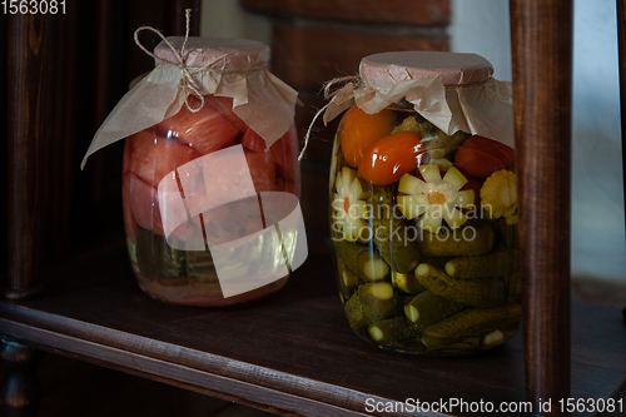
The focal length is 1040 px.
- So how far away from us is the jar lid at (426, 66) in this picture (inches)? Return JSON.
- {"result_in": 31.3}
- Compute the depth of the spot at pixel (74, 229) in camera coordinates. In inches, please. Return JSON.
- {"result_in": 42.6}
- Which of the two, the glass jar at (425, 211) or the wooden post at (25, 149), is further from the camera? Return JSON.
- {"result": "wooden post"}
- Estimate depth: the knot of twine at (182, 63). In inches, please. Return JSON.
- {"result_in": 34.9}
- How far into the scene is the red tomato in jar at (391, 158), counting from the camera (inches)? Return JSON.
- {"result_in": 31.4}
- Estimate depth: the green pickled vegetable at (472, 324). In inches, please. Return JSON.
- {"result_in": 32.3}
- does the spot at pixel (426, 160) exceed 40 in in distance from the camera
Return JSON.
- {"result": false}
